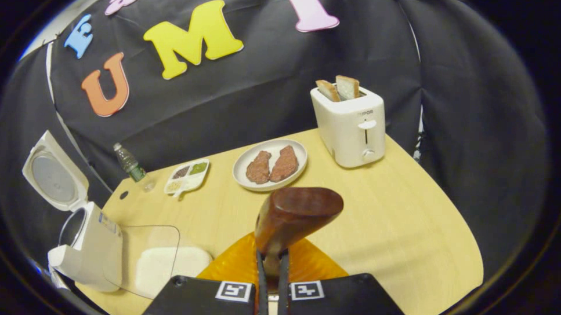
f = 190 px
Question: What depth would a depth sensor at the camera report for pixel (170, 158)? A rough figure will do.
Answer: 77 centimeters

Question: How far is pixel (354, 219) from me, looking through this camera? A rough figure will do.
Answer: 31 centimeters

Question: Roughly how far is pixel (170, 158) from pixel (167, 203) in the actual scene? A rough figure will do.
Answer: 38 centimeters

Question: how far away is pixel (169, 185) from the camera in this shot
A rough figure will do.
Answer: 54 centimeters

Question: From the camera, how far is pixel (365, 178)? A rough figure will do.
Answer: 38 centimeters

